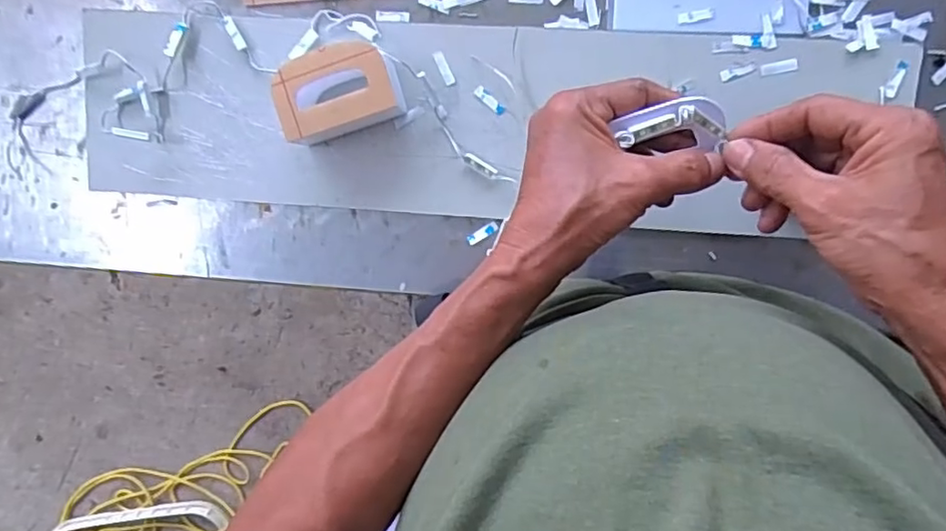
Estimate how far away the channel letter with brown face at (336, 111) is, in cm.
44.2
